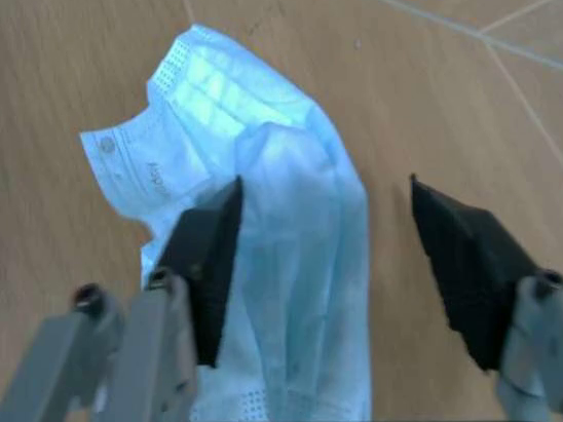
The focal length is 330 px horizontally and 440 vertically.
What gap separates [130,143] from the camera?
0.148 metres

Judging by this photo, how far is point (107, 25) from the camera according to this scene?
7.47 inches

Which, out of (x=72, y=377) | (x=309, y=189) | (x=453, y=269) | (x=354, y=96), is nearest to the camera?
(x=72, y=377)

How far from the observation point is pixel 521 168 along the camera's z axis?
157 millimetres

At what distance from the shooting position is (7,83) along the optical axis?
0.181m

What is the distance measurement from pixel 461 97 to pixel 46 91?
0.221 metres

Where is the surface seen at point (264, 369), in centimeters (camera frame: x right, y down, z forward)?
(-0.6, 4.5, 12.7)

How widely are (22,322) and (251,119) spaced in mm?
119

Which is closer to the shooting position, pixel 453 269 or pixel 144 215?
pixel 453 269

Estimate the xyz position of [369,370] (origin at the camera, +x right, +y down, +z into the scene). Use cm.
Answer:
(3.4, 4.7, 12.9)

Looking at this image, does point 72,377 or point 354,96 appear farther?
point 354,96

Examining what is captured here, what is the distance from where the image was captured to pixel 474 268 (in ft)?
0.305

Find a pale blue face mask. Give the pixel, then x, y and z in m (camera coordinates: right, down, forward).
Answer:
(265, 260), at (-0.006, 0.015, 0.134)

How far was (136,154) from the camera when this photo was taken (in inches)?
5.78

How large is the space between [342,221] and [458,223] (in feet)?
0.149

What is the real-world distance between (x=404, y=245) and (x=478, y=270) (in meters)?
0.058

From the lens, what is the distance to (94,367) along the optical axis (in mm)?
78

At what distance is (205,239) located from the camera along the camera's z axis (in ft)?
0.311
